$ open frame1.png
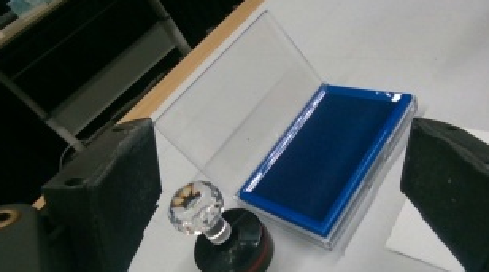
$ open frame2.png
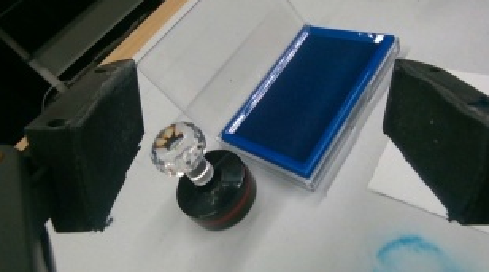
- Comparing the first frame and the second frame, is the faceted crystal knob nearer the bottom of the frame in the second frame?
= no
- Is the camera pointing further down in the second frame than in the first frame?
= yes
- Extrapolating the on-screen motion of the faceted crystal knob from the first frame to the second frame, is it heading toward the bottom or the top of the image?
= the top
